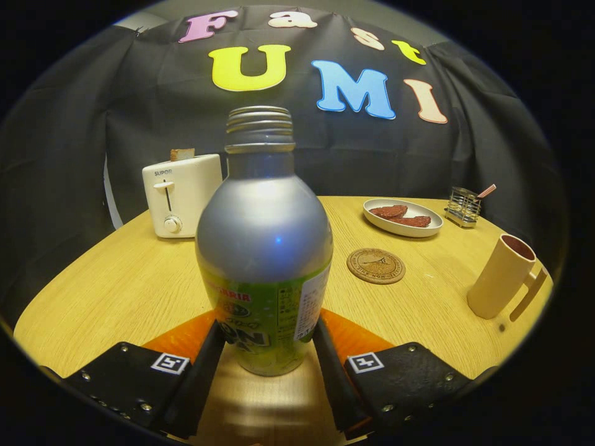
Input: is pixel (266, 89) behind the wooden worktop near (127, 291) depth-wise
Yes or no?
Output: yes
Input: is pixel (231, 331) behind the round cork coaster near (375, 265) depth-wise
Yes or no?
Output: no
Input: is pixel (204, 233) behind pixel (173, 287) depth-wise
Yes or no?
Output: no
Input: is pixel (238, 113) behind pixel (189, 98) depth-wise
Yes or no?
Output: no
